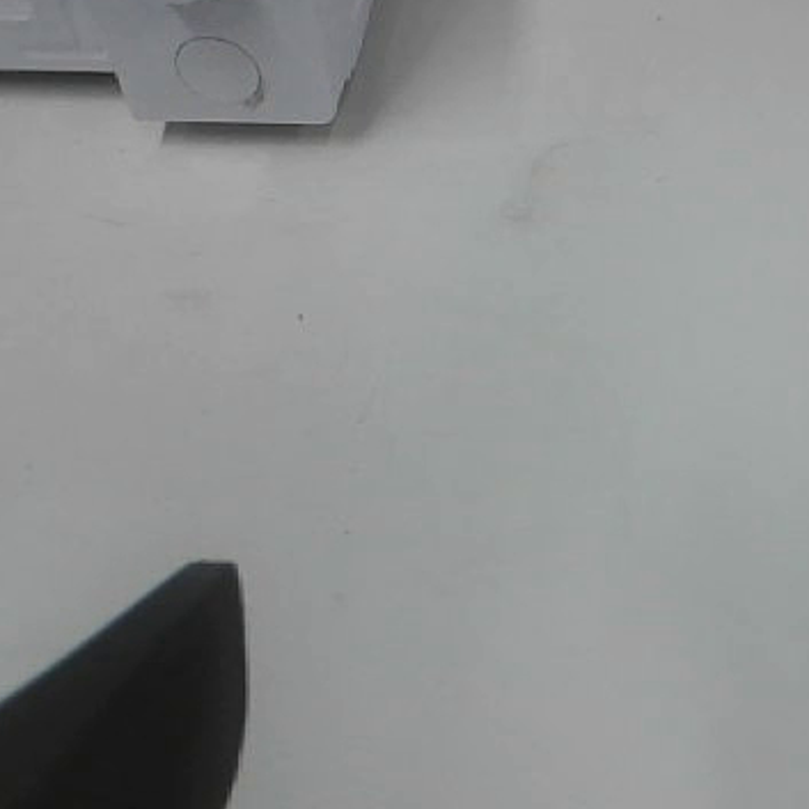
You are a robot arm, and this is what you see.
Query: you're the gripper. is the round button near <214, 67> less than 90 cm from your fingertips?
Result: yes
